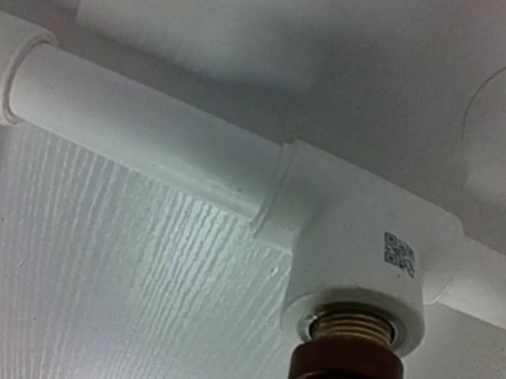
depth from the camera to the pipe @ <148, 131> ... 12.1 cm.
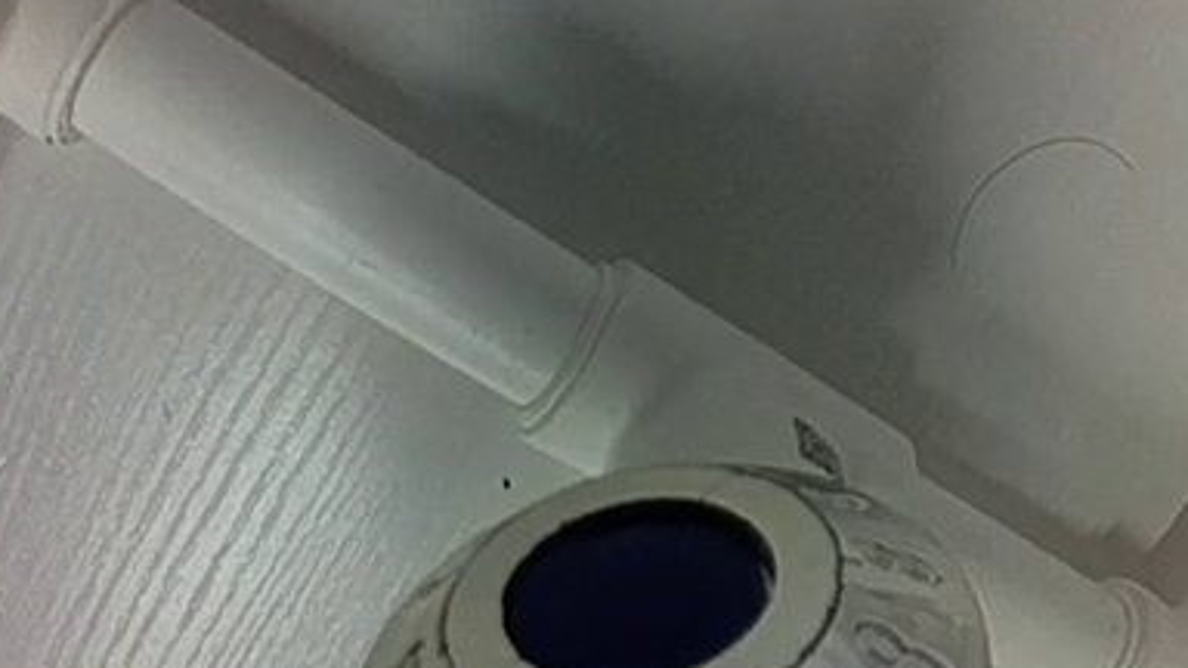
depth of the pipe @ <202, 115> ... 14.2 cm.
